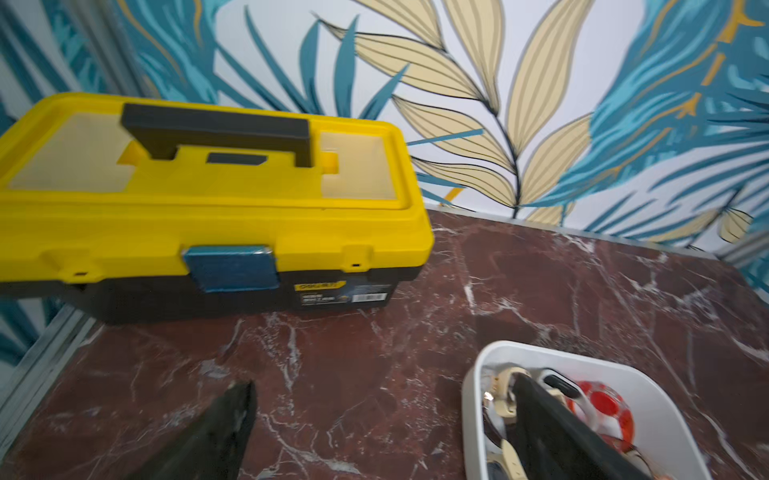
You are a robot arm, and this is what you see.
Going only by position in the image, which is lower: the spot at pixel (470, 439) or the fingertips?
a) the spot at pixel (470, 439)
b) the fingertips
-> a
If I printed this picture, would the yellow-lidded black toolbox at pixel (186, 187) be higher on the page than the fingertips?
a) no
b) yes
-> b
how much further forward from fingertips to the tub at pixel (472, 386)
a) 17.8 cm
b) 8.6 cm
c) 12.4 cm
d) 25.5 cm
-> c
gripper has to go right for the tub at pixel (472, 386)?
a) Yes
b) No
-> a
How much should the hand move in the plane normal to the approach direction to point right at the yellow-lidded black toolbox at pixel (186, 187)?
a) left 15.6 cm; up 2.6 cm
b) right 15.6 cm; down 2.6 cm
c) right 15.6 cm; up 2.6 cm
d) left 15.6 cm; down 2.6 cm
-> a
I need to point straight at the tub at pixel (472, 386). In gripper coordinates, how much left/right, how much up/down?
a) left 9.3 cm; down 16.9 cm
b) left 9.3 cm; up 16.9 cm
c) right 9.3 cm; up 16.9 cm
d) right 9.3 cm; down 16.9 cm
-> d
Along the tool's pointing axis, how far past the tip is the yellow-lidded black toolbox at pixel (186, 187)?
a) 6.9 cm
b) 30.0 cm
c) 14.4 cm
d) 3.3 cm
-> c
